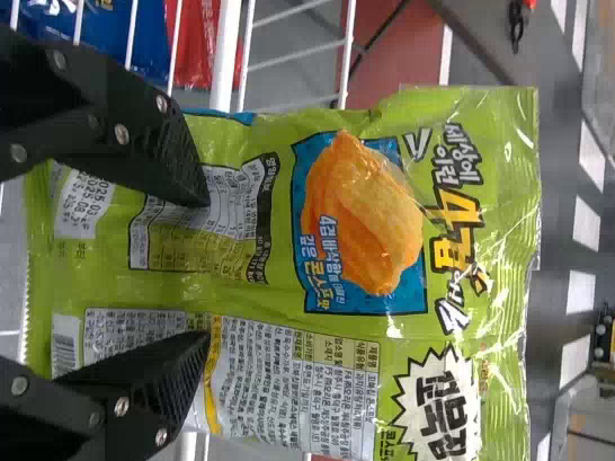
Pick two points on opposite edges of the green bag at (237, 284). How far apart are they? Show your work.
Physical size ≈ 21.4 cm
Edge pixels: (29, 278), (526, 293)
Apparent size = √((526 - 29)² + (293 - 278)²) = 497 px
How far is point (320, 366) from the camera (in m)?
0.167
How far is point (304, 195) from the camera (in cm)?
16.6
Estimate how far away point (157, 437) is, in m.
0.133
